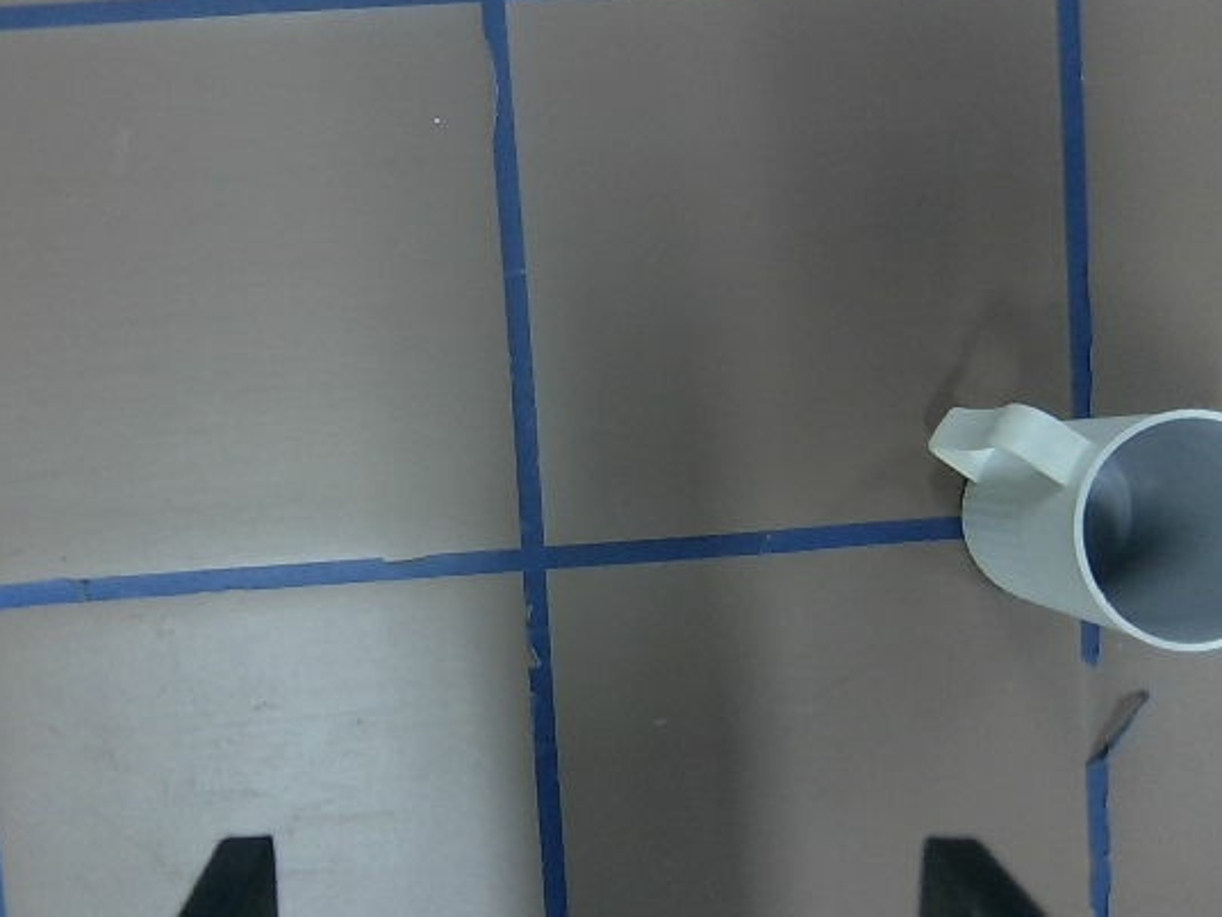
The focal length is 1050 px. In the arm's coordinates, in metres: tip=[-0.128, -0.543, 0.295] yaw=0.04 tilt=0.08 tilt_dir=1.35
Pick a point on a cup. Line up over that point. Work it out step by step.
Cup: pixel (1127, 560)
Where the gripper would land: (524, 601)
Offset right in the picture ≈ 0.258 m
Offset up in the picture ≈ 0.015 m
Picture right, in the arm's axes = (cos(yaw), sin(yaw)) = (cos(0.04), sin(0.04)) = (0.999, 0.040)
Picture up, in the arm's axes = (-sin(yaw), cos(yaw)) = (-0.040, 0.999)
Move = offset right × picture right + offset up × picture up = 0.258 × (0.999, 0.040) + 0.015 × (-0.040, 0.999) = (0.257, 0.025) m
New position = tip + move = (-0.128, -0.543) + (0.257, 0.025) = (0.129, -0.518) m
Length of the move = √(0.257² + 0.025²) = 0.258 m
Lined up before moving (within 0.02 m)? 0.258 ≥ 0.02, so no
